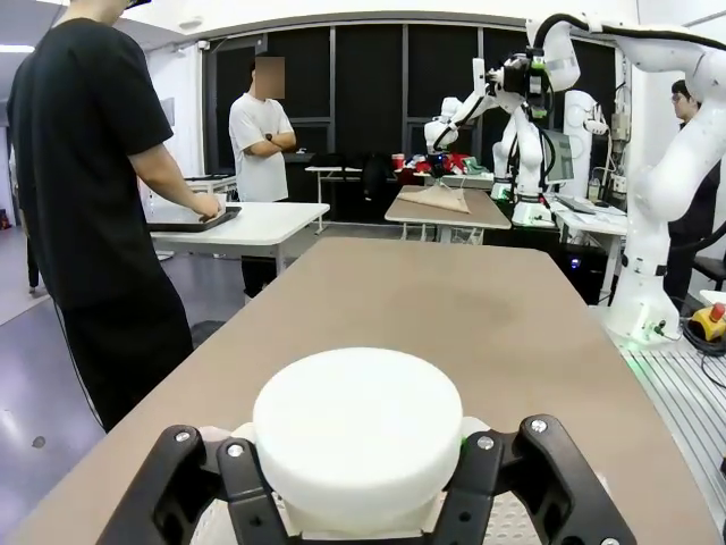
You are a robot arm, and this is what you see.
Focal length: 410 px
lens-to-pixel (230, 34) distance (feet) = 15.0
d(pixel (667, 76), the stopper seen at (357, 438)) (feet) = 14.8
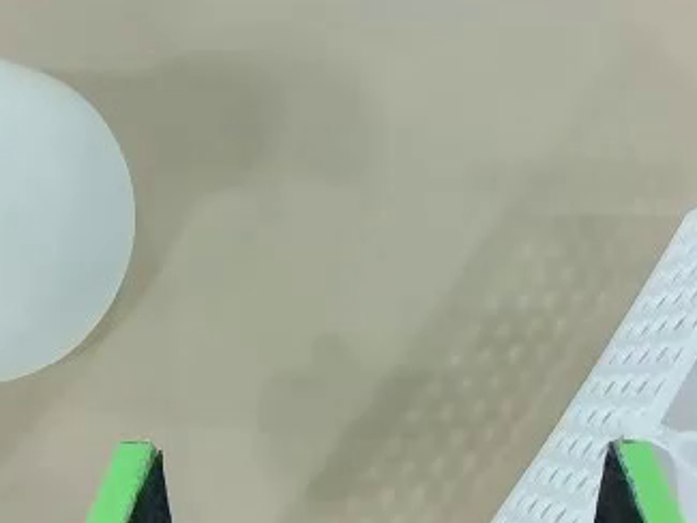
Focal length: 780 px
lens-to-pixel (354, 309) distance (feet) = 0.9
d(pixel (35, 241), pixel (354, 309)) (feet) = 0.4
